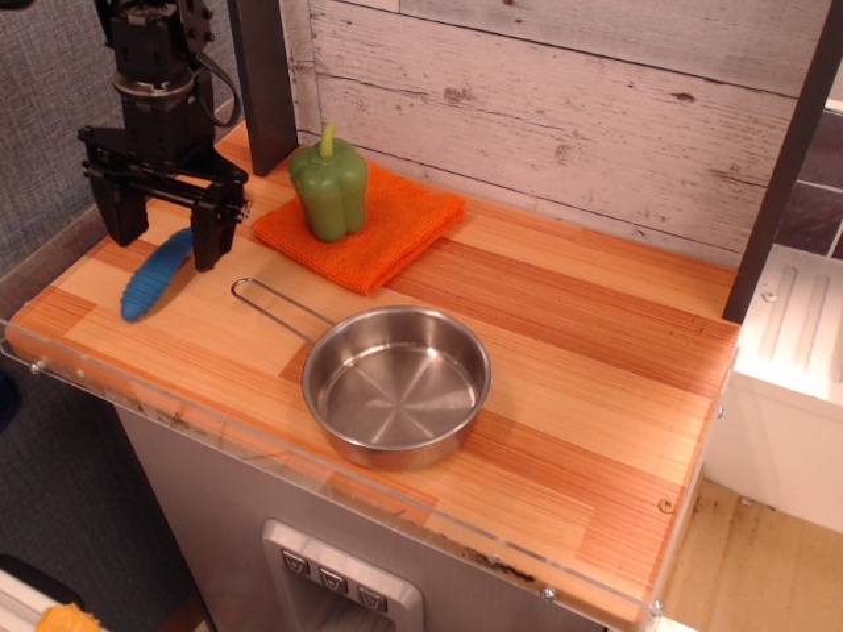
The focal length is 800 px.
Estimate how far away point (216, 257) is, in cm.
47.7
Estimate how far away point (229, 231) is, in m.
0.473
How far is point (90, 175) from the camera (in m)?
0.451
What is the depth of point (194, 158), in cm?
44.3
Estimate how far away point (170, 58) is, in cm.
39.8
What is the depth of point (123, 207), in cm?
47.0
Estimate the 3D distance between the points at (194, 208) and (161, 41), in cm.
9.0
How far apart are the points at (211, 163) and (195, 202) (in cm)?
2.3
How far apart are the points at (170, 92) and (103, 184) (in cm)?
8.1
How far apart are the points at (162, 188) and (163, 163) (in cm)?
2.3
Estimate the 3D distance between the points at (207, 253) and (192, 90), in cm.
9.0
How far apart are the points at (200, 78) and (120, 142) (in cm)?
6.0
